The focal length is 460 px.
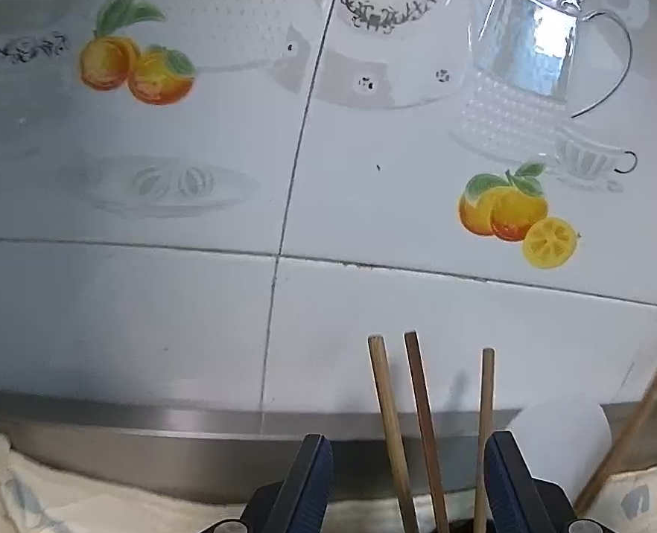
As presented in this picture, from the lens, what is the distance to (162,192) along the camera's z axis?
23.1 cm

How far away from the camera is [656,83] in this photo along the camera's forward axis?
9.67 inches

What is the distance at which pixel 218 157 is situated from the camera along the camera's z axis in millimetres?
230

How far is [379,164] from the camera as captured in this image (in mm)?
246

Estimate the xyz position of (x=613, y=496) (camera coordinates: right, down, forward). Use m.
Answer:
(0.272, 0.221, 0.341)

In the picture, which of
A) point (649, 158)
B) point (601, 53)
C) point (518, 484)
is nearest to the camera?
point (518, 484)

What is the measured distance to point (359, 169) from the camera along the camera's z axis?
245mm

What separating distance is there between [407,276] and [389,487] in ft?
0.521

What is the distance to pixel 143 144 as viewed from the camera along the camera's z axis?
219 millimetres

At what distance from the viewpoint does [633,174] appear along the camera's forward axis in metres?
0.272

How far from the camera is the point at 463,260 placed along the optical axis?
0.912 feet

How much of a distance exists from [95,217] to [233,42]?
0.115 metres

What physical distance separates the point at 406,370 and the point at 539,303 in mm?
108

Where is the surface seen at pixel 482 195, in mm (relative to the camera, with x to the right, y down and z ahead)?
(90, -44, 262)

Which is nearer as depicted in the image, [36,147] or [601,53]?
[36,147]

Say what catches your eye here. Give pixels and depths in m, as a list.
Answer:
- steel ledge (147, 441): 0.257 m
- tiled wall (333, 292): 0.271 m
- wooden chopsticks (430, 470): 0.237 m
- pale quilted cloth (57, 522): 0.250 m

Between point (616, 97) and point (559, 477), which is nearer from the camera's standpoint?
point (559, 477)

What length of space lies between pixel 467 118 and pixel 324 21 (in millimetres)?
96
